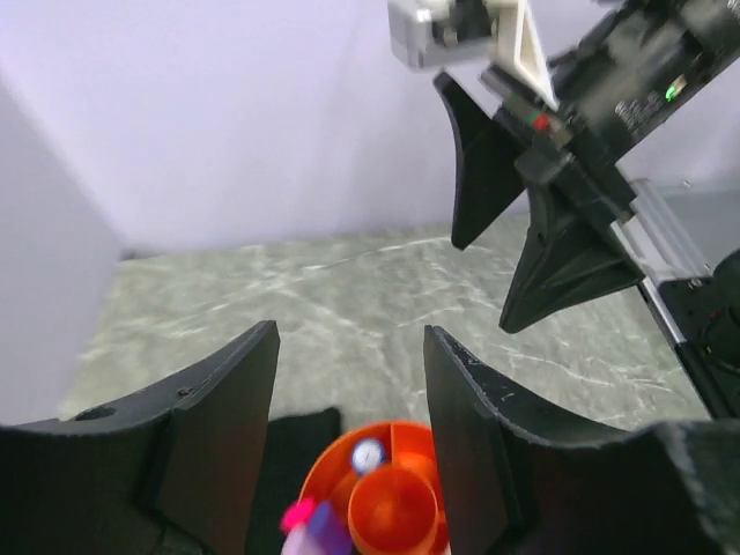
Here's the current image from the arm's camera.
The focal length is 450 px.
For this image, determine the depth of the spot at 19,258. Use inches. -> About 20 inches from the camera.
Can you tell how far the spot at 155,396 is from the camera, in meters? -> 0.09 meters from the camera.
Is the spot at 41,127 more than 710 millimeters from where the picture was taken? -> No
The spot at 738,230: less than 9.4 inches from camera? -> No
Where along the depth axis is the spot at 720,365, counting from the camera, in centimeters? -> Its depth is about 46 centimeters.
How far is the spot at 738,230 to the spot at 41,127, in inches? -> My estimate is 35 inches.
